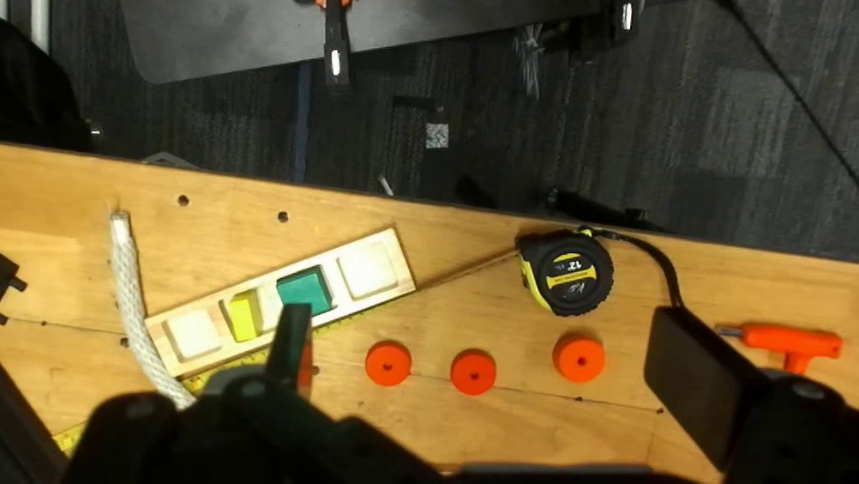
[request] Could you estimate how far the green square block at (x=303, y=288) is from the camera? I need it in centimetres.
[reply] 48.4 cm.
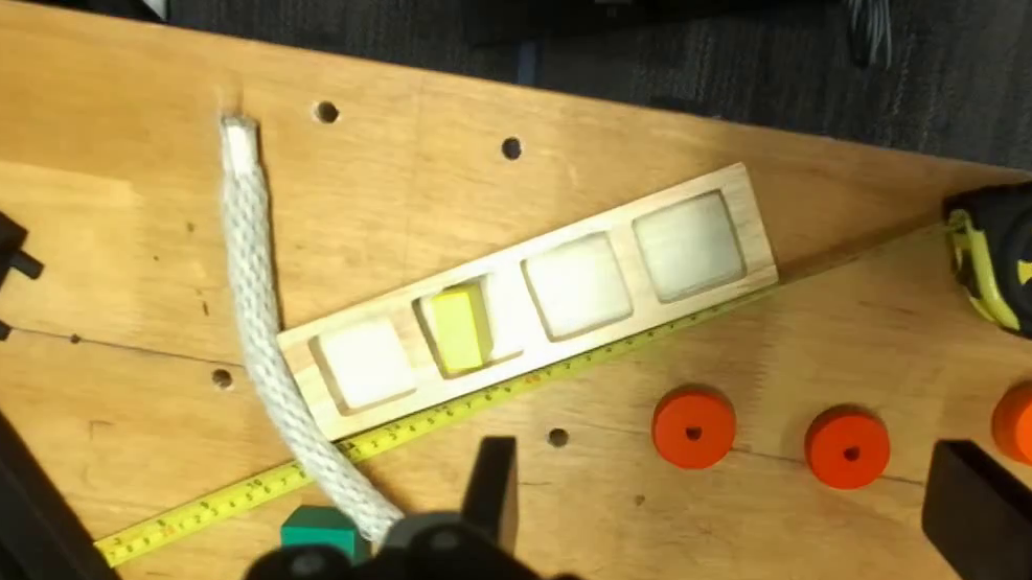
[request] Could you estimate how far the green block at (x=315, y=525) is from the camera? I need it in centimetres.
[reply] 34.8 cm.
